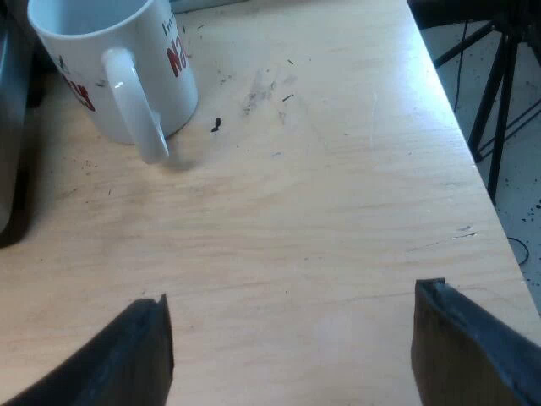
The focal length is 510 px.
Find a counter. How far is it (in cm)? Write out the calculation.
Position in the image: (321, 195)
Edges: (28, 203), (490, 203)
Size in the image = 490 - 28 = 462 px
Physical size ≈ 30.2 cm
Distance = focal length × physical size / size in the image = 510 × 30.2 / 462 = 33.3 cm
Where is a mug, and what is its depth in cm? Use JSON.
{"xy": [110, 68], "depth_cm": 29.5}
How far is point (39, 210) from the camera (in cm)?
35.0
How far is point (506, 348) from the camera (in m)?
0.085
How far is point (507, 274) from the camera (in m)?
0.291
